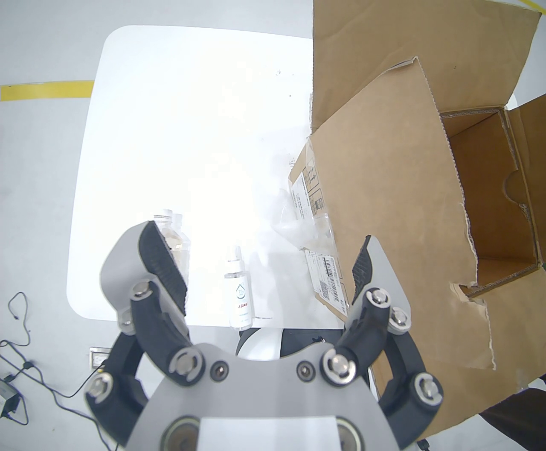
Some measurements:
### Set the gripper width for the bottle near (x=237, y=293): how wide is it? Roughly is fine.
4 centimeters

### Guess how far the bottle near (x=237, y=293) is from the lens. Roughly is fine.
34 centimeters

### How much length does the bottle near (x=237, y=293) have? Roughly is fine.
14 centimeters

